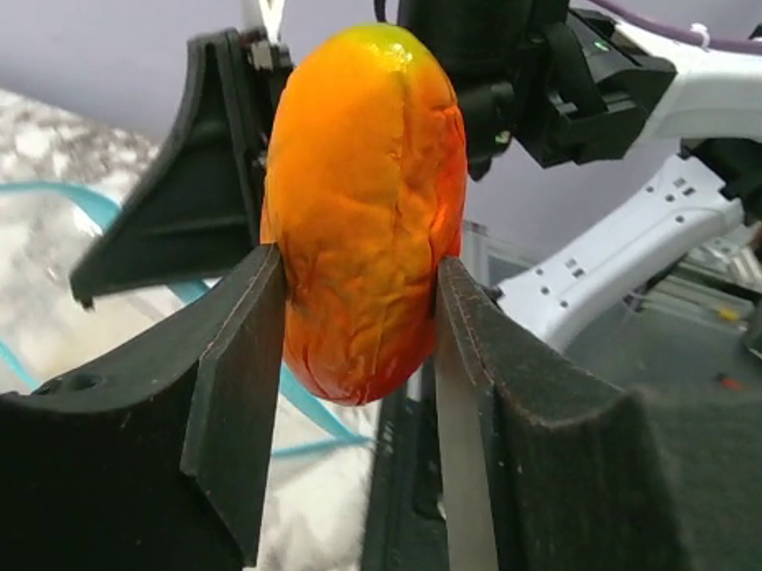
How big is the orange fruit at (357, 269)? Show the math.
True size ≈ 8.4 cm
Opposite edges: (346, 404), (379, 25)
Size in the image = sqrt((379 - 346)^2 + (404 - 25)^2) = 380 px
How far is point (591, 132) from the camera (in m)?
0.305
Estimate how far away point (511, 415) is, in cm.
6.1
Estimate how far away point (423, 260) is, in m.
0.135
